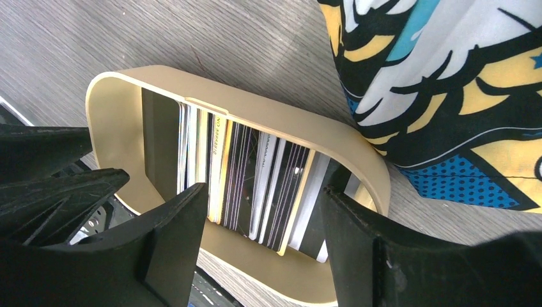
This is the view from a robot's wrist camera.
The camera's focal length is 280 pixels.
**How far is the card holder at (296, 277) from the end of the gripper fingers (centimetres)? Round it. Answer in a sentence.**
From the fingertips, the distance to the card holder comes to 6 centimetres.

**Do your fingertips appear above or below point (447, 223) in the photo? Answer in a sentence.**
The fingertips appear above point (447, 223) in the photo.

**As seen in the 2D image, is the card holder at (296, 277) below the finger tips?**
Yes.

